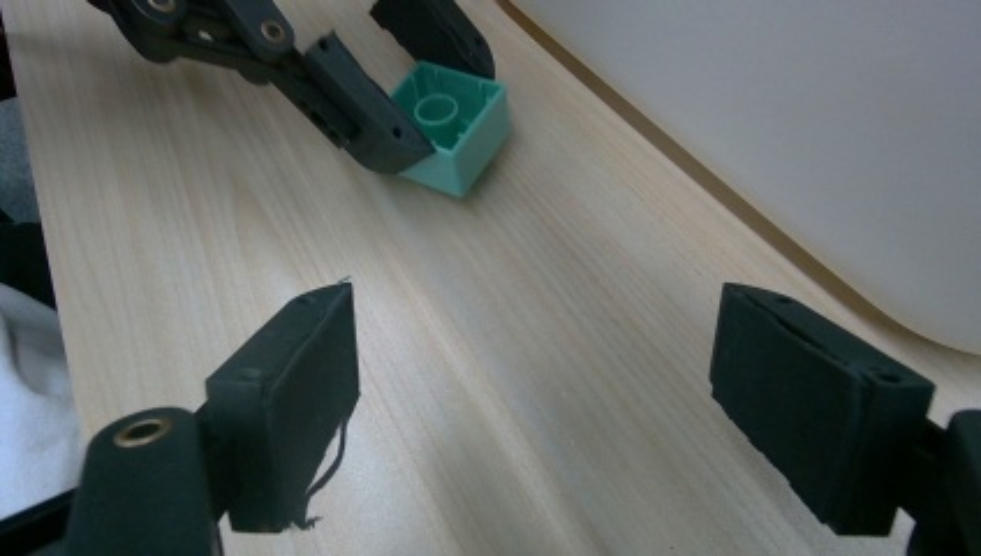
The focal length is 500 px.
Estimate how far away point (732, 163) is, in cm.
14.1
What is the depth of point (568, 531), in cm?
11.8
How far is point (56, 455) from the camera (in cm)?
15.2
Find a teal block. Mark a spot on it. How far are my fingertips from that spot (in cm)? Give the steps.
Where the fingertips would meet: pixel (529, 307), depth: about 11.2 cm
Teal block: pixel (454, 103), depth: about 15.8 cm
Ahead = object depth - fingertip depth = 15.8 - 11.2 = 4.6 cm
Right of the fingertips: about -2.0 cm
Down from the fingertips: about -6.1 cm
Distance = sqrt(ahead^2 + right^2 + down^2) = sqrt(4.6^2 + (-2.0)^2 + (-6.1)^2) = 7.9 cm
